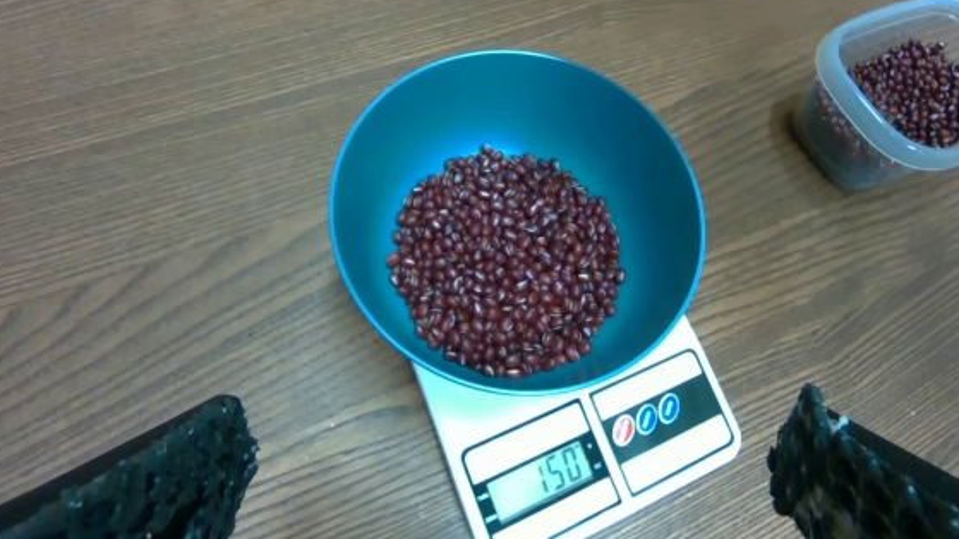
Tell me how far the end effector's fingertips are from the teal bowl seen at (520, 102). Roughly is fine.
roughly 9 inches
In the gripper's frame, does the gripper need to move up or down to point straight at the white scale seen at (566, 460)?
down
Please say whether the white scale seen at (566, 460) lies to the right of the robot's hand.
yep
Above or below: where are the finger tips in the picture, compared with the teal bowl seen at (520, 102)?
below
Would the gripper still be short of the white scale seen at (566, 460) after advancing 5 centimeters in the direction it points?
yep
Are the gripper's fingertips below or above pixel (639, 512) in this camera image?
above
